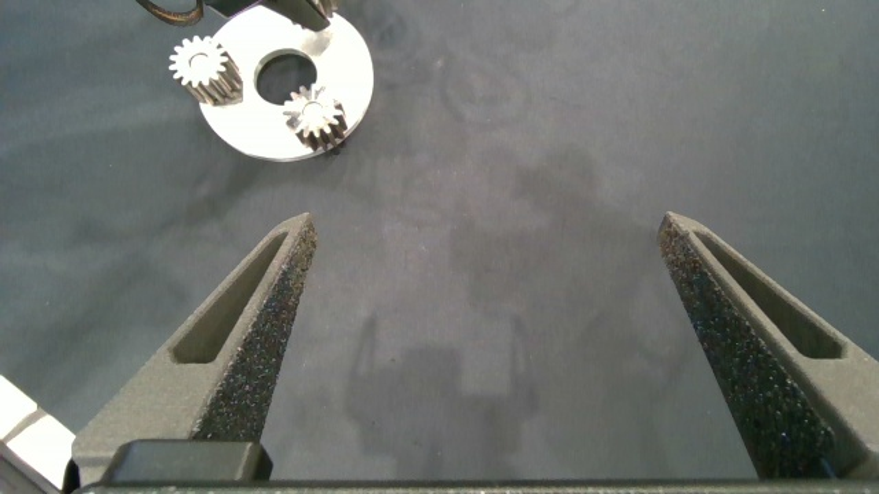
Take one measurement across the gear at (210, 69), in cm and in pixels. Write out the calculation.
Physical size ≈ 4.1 cm
Opposite edges: (189, 91), (227, 53)
Size in pixels = √((227 - 189)² + (91 - 53)²) = 54 px
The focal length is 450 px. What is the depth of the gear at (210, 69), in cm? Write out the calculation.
Depth = focal length × physical size / size in pixels = 450 × 4.1 / 54 = 34.2 cm
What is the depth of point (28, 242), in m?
0.330
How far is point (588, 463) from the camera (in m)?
0.308
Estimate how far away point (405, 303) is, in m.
0.328
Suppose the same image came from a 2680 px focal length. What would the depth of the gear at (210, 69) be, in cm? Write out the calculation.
Depth = focal length × physical size / size in pixels = 2680 × 4.1 / 54 = 203.5 cm
